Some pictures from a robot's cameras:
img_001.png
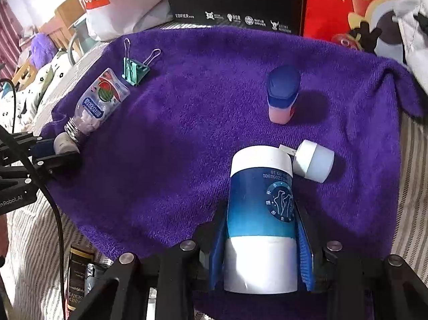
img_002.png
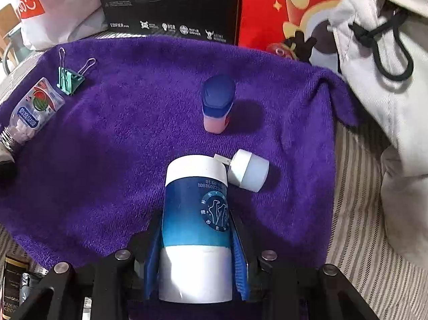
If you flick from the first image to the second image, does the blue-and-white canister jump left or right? left
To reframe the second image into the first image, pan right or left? left
